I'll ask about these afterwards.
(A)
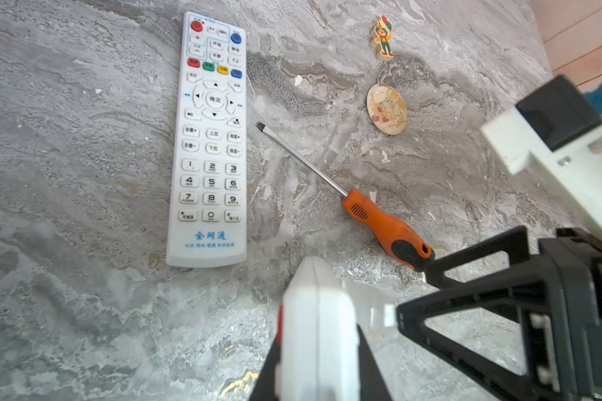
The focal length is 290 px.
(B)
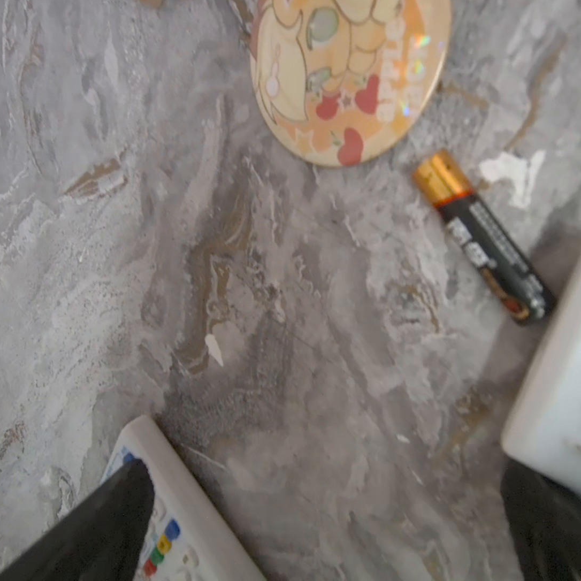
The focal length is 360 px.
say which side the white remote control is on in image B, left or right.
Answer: left
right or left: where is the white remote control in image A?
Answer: left
